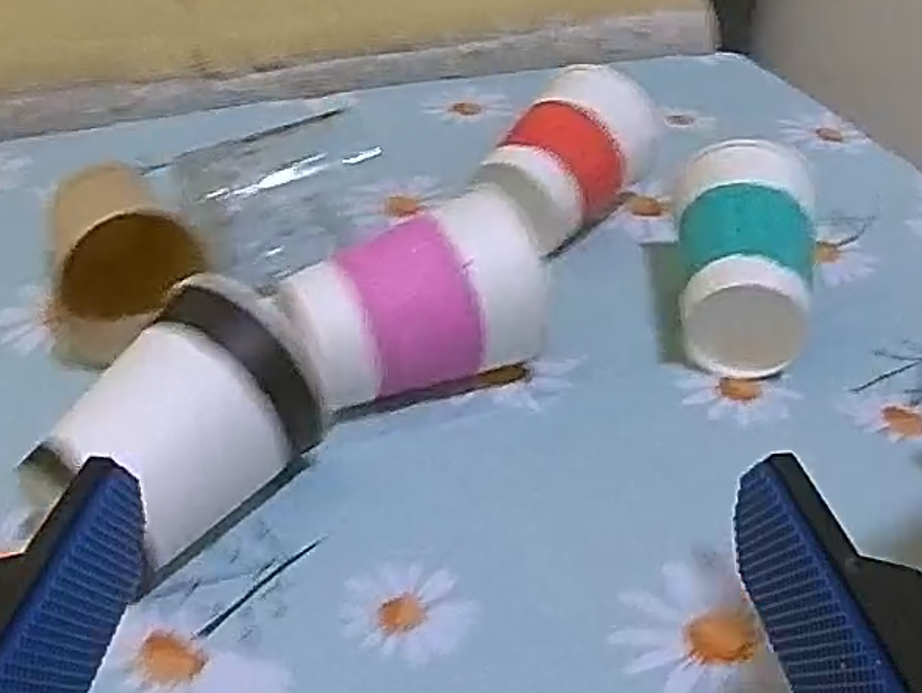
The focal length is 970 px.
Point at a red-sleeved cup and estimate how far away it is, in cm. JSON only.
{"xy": [566, 160], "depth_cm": 45.9}
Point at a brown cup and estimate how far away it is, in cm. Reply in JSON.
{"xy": [124, 244], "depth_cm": 38.2}
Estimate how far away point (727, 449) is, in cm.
36.2
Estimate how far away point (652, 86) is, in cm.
66.9
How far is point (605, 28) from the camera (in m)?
1.00
